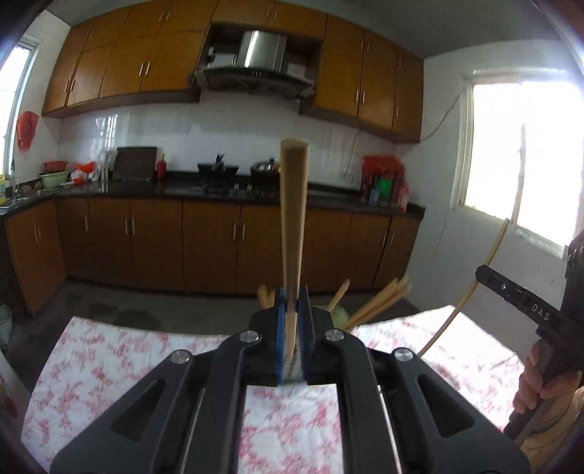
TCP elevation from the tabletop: 293 mm.
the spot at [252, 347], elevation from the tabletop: 302 mm.
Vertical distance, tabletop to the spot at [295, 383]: 0 mm.
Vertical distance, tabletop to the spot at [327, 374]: 301 mm.
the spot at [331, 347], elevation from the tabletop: 307 mm.
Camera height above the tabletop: 366 mm.
